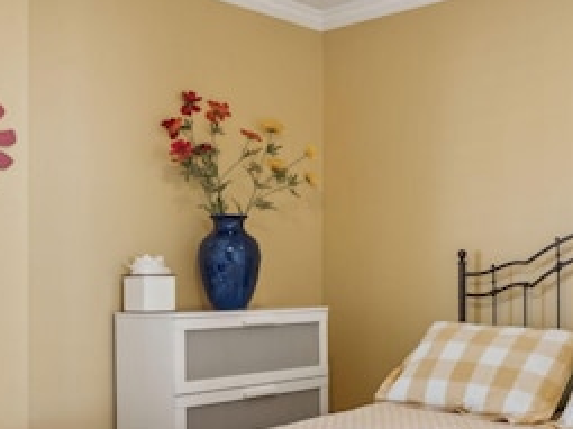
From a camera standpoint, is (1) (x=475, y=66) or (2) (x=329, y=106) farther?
(2) (x=329, y=106)

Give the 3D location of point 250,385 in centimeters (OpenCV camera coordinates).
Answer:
(-15, 72, 358)

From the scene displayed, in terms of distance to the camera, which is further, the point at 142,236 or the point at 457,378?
the point at 142,236

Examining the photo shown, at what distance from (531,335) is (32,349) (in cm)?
191

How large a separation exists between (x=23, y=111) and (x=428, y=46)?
1.80 metres

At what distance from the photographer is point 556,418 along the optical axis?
2.83 meters

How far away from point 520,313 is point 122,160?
1800mm

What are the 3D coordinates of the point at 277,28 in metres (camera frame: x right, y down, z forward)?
(-0.03, -0.91, 4.35)

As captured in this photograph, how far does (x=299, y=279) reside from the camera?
4.35m

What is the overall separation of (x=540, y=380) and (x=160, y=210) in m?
1.83

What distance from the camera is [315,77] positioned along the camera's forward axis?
14.8 feet

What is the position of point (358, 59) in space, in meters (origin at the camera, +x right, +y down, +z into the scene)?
(0.37, -0.77, 4.35)

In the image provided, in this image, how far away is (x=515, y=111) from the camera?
144 inches

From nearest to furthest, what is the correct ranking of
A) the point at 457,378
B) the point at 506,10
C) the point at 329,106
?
the point at 457,378, the point at 506,10, the point at 329,106

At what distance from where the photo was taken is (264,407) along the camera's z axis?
3.65 m

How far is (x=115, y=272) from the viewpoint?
145 inches

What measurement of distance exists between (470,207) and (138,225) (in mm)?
1449

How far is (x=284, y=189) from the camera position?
4.30 metres

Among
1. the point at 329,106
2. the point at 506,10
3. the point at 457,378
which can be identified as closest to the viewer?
the point at 457,378

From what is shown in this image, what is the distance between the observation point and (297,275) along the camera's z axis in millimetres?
4341

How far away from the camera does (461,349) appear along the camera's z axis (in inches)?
125

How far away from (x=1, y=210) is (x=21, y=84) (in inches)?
18.3

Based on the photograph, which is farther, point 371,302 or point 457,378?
point 371,302
